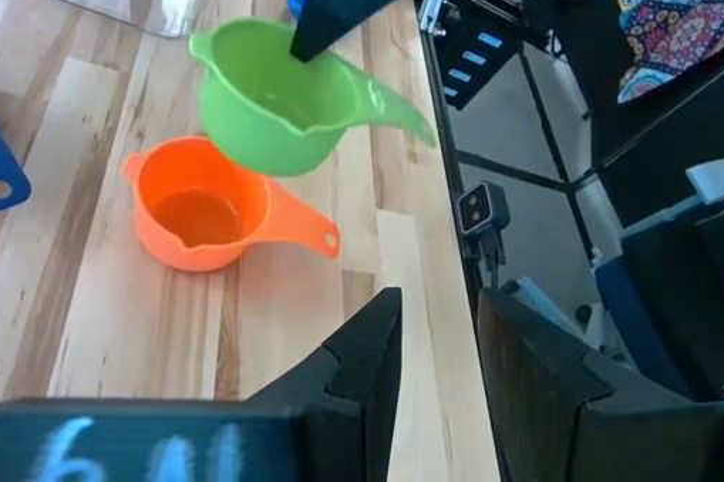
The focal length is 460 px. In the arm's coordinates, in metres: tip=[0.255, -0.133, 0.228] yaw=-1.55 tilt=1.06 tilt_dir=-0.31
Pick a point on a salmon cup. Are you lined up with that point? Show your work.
Salmon cup: pixel (208, 213)
Spot straight below the gripper: (222, 462)
Error right in the image ≈ -0.051 m
Error up in the image ≈ 0.164 m
Image right, in the arm's axes = (cos(yaw), sin(yaw)) = (cos(-1.55), sin(-1.55)) = (0.021, -1.000)
Image up, in the arm's axes = (-sin(yaw), cos(yaw)) = (1.000, 0.021)
Move = error right × image right + error up × image up = -0.051 × (0.021, -1.000) + 0.164 × (1.000, 0.021) = (0.163, 0.054) m
New position = tip + move = (0.255, -0.133) + (0.163, 0.054) = (0.418, -0.079) m
Distance to move = √(0.163² + 0.054²) = 0.172 m
Lined up (within 0.02 m)? 0.172 ≥ 0.02, so no
